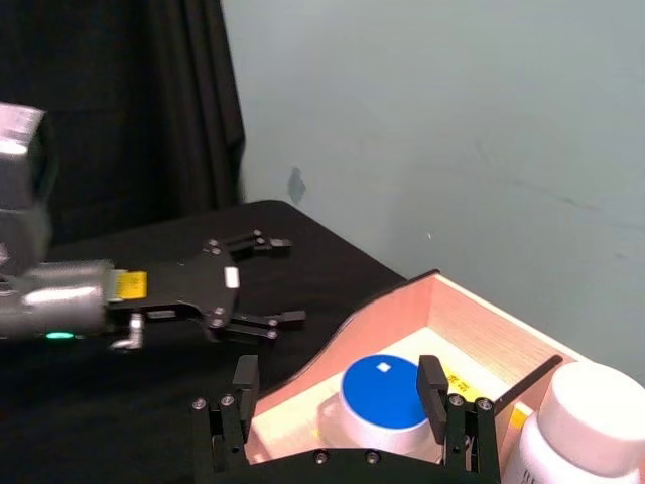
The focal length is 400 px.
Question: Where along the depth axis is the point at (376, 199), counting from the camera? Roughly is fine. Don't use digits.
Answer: Fifty-nine centimetres.

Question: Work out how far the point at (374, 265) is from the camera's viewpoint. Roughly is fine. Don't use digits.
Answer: Sixty-one centimetres.

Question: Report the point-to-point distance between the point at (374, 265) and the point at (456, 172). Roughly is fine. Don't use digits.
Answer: Twenty centimetres.

